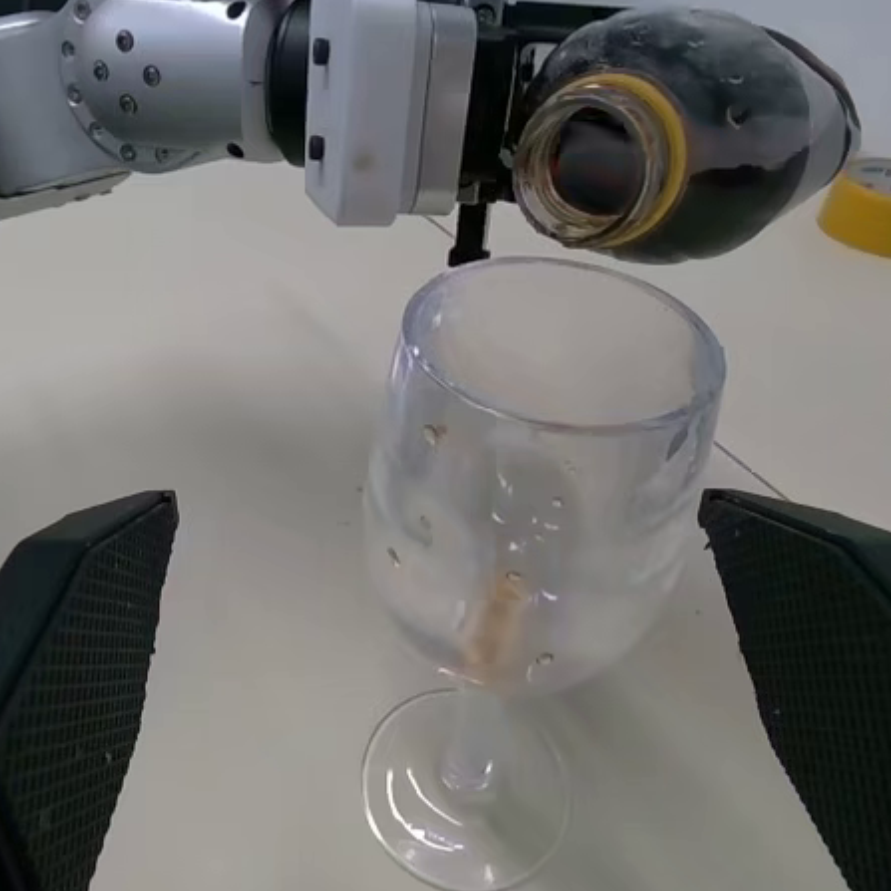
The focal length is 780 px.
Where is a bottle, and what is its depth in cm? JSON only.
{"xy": [680, 126], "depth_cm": 15.5}
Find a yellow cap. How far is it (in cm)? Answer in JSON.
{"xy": [890, 206], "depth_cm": 50.6}
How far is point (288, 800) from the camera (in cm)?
25.7
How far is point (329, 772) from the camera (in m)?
0.264
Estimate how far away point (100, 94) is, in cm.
22.5
